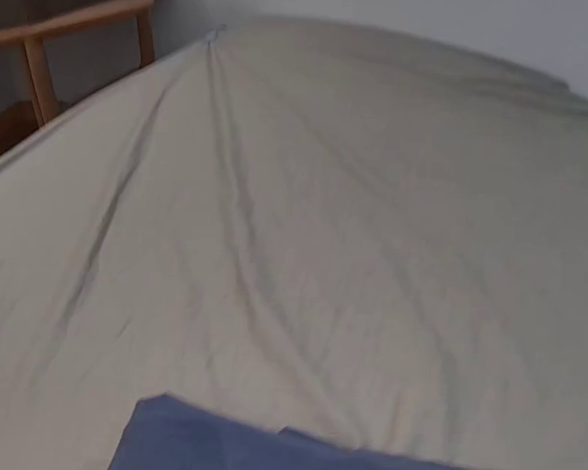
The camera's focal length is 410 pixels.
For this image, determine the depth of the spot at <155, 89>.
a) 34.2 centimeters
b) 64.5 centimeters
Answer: b)
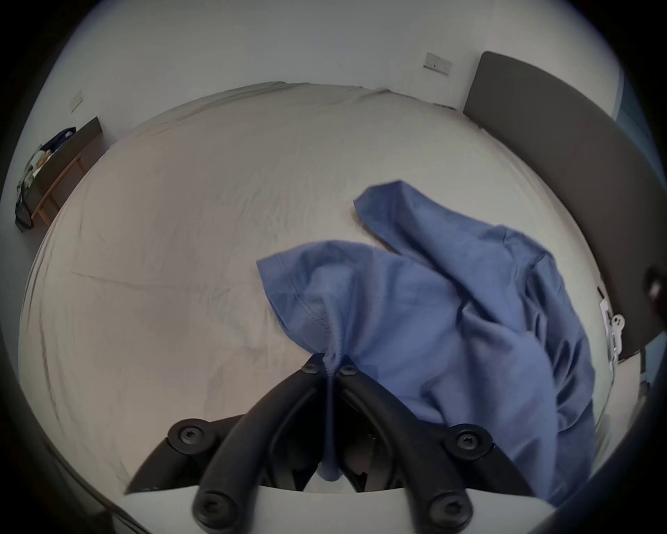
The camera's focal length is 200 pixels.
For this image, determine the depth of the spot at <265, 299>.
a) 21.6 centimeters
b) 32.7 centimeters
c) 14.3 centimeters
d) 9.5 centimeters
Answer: c)
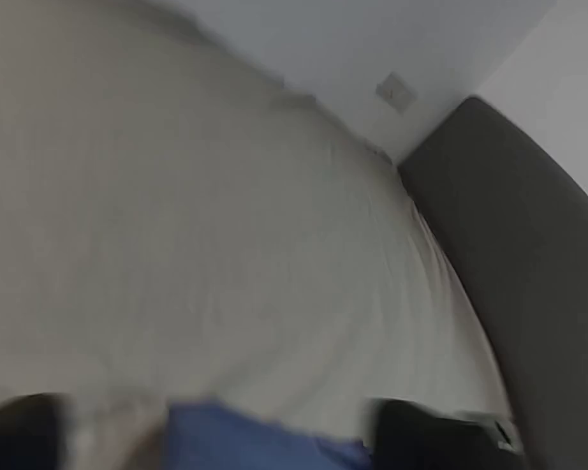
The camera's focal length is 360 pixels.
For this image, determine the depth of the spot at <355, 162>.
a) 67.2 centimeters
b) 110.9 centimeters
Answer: b)
